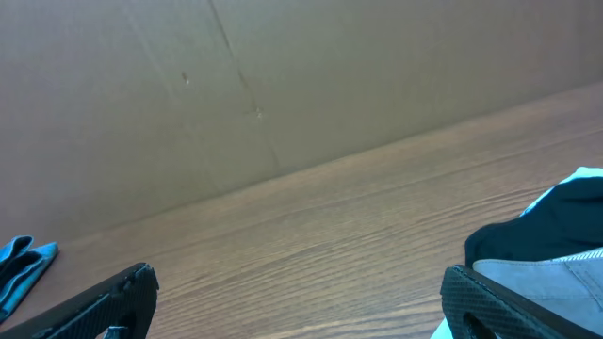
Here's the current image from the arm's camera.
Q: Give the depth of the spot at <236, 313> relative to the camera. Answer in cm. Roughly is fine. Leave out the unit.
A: 35
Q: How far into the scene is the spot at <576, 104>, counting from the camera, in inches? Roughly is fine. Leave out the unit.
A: 20
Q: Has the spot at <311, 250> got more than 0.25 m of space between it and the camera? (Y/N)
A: Y
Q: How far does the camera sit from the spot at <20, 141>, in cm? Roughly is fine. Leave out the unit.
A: 62
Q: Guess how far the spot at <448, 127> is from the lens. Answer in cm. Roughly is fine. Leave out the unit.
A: 59
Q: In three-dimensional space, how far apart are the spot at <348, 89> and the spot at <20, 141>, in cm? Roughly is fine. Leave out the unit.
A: 67
